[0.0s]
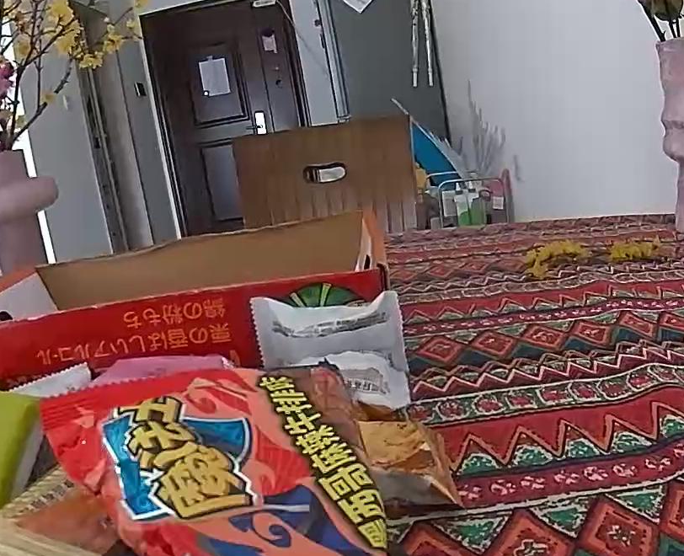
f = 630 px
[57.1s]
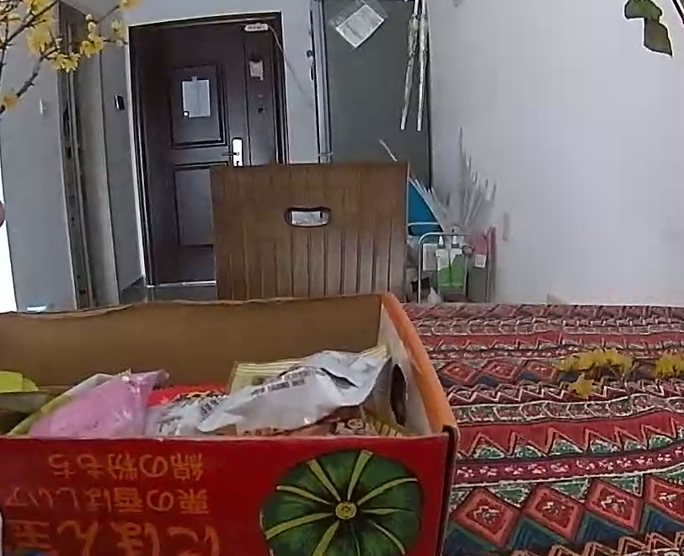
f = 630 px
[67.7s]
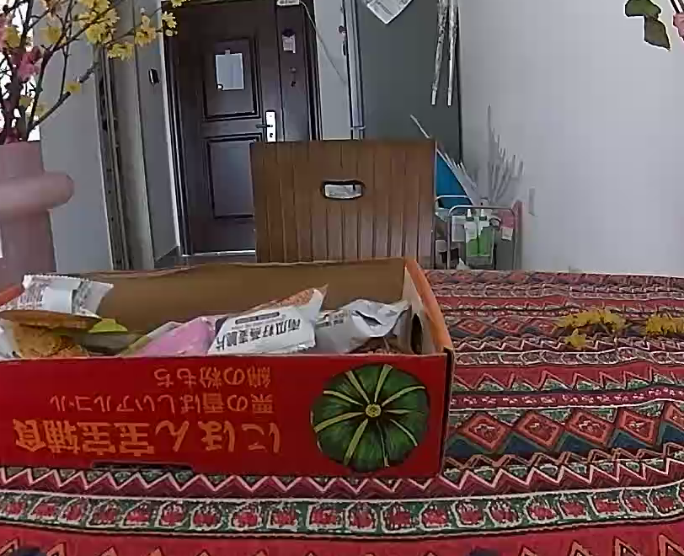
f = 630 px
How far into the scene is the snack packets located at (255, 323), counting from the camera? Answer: About 0.336 m
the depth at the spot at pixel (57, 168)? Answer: About 2.873 m
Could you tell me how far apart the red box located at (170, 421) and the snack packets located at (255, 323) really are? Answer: About 0.070 m
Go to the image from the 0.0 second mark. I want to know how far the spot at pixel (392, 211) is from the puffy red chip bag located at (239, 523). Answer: About 1.260 m
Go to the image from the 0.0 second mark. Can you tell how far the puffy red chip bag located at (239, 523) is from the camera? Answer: About 0.118 m
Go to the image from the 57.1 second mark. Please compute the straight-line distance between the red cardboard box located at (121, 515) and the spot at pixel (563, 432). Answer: About 0.274 m
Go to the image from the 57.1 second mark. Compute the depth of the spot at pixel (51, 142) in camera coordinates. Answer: About 3.160 m
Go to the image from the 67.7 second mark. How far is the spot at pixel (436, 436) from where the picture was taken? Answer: About 0.304 m
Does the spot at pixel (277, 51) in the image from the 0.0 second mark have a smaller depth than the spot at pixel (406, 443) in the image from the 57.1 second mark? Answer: No
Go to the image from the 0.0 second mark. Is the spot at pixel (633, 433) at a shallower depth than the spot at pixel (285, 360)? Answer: Yes
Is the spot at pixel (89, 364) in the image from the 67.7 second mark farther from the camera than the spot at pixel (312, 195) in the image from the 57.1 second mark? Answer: No
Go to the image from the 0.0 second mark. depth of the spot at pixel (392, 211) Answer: About 1.356 m
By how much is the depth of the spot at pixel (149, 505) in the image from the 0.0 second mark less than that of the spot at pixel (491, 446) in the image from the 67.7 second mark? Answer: 0.226 m
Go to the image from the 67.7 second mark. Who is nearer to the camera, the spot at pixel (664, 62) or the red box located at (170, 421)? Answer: The red box located at (170, 421)
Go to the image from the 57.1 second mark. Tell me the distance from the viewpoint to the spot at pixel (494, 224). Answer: About 2.082 m
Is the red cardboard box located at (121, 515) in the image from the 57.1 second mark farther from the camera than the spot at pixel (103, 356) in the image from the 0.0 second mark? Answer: No
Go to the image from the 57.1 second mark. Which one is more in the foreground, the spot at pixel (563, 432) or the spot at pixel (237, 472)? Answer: The spot at pixel (237, 472)
